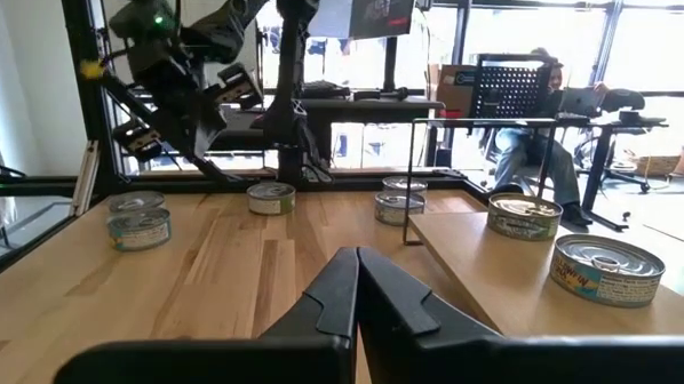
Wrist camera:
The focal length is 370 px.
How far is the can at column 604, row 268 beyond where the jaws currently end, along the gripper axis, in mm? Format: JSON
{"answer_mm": 200}
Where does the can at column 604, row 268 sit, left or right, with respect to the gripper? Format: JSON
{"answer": "right"}
